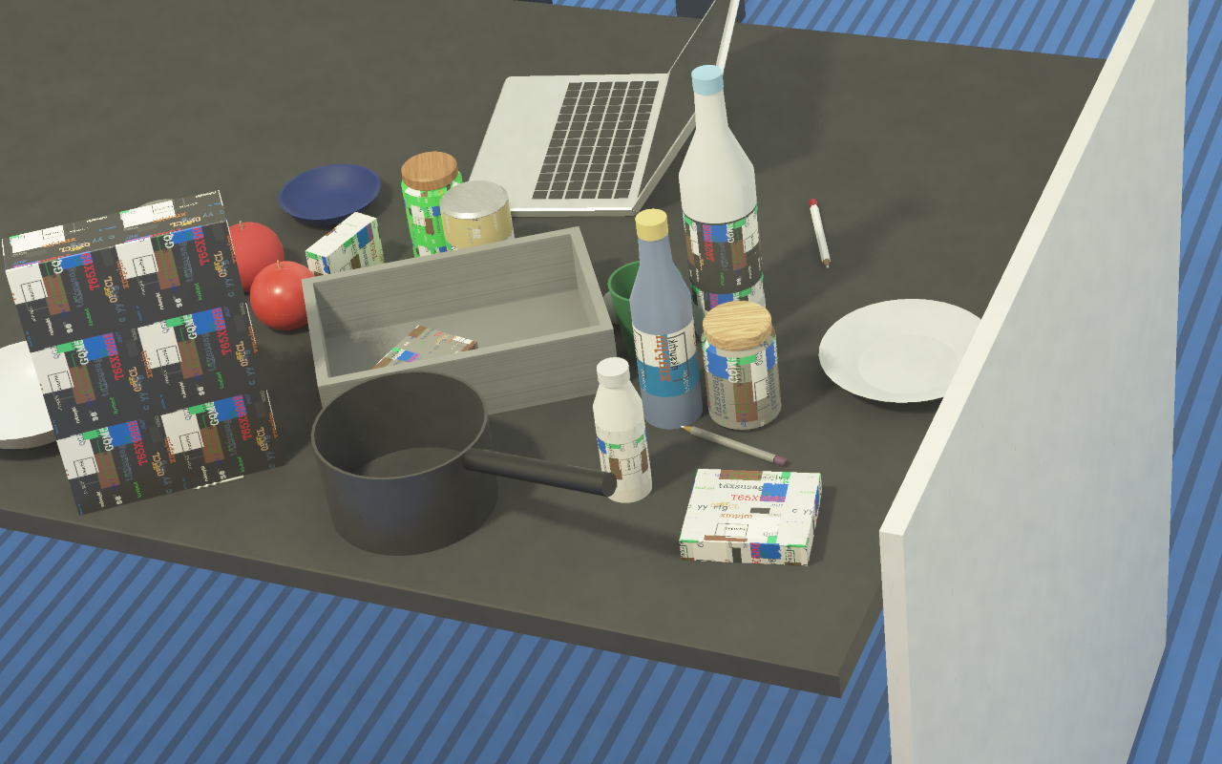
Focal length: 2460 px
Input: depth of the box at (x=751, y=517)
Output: Approximately 2.29 m.
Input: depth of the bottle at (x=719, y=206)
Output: Approximately 2.46 m.
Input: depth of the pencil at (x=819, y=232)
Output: Approximately 2.69 m.
